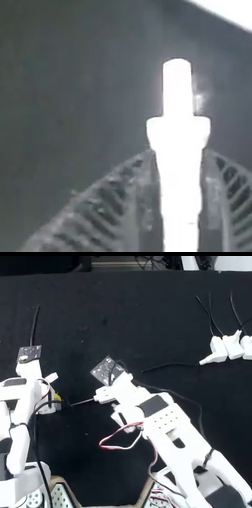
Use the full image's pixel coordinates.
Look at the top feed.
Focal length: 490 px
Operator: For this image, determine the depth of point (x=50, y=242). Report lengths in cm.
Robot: The estimated depth of point (x=50, y=242) from the camera is 9.8cm.
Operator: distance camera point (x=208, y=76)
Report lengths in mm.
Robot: From the lens, point (x=208, y=76) is about 149mm away.
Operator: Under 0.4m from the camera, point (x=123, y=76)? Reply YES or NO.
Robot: YES
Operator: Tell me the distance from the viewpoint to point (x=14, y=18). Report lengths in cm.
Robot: The distance between the lens and point (x=14, y=18) is 15.3cm.
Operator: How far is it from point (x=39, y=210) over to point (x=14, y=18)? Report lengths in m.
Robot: The actual distance between point (x=39, y=210) and point (x=14, y=18) is close to 0.060m.
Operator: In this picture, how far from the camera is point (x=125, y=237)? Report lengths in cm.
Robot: Looking through the camera, point (x=125, y=237) is about 9.9cm away.
